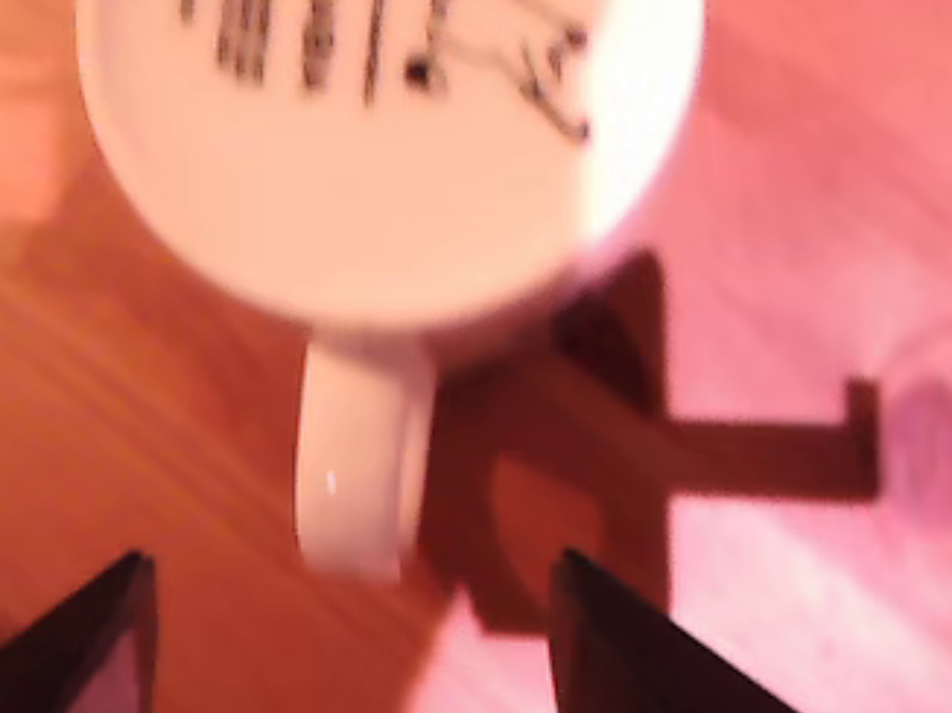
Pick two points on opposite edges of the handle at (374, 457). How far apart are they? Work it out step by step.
Physical size: about 1.7 cm
Opposite edges: (298, 449), (426, 463)
Size in the image = sqrt((426 - 298)^2 + (463 - 449)^2) = 129 px
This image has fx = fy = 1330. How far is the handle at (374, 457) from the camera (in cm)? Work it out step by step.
Depth = focal length * physical size / size in the image = 1330 * 1.7 / 129 = 17.5 cm
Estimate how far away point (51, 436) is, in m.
0.236
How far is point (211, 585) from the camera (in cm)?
23.1
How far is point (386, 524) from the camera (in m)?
0.174
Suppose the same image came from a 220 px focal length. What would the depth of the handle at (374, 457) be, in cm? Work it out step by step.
Depth = focal length * physical size / size in the image = 220 * 1.7 / 129 = 2.9 cm
